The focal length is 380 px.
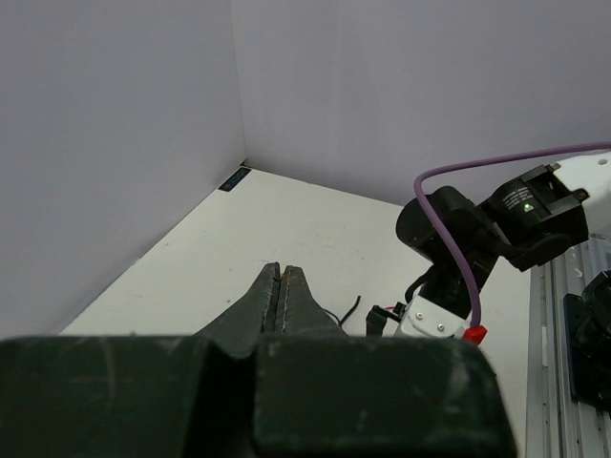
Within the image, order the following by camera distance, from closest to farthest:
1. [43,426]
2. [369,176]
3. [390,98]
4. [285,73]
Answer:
[43,426]
[390,98]
[285,73]
[369,176]

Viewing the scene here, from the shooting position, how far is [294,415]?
3.1cm

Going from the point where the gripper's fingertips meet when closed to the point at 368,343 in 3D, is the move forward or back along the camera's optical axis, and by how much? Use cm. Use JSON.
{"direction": "back", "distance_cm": 11.4}

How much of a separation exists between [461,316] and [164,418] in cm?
37.2

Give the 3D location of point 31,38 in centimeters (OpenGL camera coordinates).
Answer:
(-33.6, 24.4, -46.6)

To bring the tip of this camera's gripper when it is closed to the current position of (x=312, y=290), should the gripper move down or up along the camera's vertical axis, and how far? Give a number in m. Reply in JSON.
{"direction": "down", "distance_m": 0.088}

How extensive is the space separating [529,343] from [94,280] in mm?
743

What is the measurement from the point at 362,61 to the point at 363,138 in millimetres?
166

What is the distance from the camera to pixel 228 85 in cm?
85.7

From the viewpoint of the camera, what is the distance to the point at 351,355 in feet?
0.112

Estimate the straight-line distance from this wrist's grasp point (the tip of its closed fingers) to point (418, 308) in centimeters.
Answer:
22.0

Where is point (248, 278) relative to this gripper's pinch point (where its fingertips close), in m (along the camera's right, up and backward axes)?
(-0.087, -0.069, -0.553)

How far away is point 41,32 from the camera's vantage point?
1.557 feet

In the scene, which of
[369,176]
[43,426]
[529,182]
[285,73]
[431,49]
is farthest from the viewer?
[369,176]

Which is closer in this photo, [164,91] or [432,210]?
[432,210]

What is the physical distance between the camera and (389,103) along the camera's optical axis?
767 mm

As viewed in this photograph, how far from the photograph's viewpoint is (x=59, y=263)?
594mm

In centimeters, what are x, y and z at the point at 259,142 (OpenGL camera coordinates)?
(-10.2, 23.4, -97.5)

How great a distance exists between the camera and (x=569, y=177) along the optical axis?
0.346 metres

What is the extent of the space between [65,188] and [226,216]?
0.337 m

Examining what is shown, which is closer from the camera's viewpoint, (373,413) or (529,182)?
(373,413)

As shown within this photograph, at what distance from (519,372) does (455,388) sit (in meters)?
0.642

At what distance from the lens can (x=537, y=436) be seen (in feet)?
1.606

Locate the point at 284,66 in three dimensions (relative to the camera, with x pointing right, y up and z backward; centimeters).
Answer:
(-2.9, 36.1, -81.0)

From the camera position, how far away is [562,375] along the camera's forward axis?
1.803 ft

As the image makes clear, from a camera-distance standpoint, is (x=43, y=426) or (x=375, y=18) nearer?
(x=43, y=426)

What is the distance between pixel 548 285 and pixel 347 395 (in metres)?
0.791
